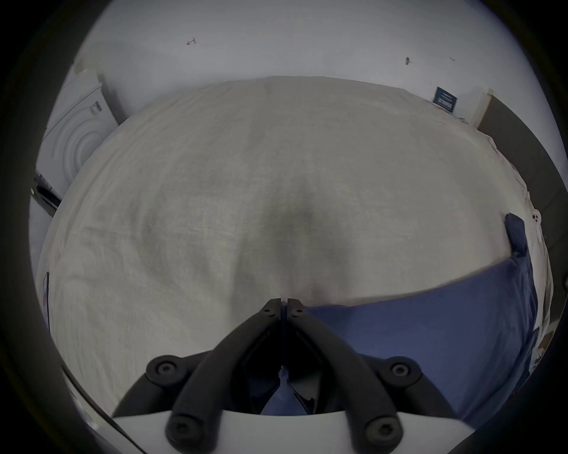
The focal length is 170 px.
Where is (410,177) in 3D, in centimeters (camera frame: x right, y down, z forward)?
(16.2, -6.5, 17.1)

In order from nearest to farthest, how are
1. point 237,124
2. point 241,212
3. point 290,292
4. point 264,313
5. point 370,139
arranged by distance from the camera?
1. point 264,313
2. point 290,292
3. point 241,212
4. point 370,139
5. point 237,124

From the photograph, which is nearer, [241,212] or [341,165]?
[241,212]

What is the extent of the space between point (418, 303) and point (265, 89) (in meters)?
0.537

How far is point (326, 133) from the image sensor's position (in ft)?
0.695

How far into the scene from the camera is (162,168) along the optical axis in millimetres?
192

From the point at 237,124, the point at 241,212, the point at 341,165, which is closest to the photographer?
the point at 241,212

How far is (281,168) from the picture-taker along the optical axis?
173mm

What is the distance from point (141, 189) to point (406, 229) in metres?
0.327

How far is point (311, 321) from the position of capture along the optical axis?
0.078m

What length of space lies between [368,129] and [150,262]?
344mm

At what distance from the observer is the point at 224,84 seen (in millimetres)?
461

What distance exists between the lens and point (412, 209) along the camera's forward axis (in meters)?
0.147

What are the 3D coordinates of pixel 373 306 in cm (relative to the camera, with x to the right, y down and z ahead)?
(6.8, 6.1, 10.8)

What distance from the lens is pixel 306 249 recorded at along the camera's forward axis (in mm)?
131

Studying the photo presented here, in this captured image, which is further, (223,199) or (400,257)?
(223,199)

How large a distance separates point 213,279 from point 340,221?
0.117 metres

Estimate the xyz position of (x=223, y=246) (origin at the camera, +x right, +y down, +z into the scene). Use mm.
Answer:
(-51, 16, 134)

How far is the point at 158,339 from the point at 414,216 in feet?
0.895

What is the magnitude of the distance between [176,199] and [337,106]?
333 millimetres

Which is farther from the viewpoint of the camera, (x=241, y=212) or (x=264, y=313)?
(x=241, y=212)

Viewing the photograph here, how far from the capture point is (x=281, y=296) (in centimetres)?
11.5

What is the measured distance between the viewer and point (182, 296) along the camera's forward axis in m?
0.115
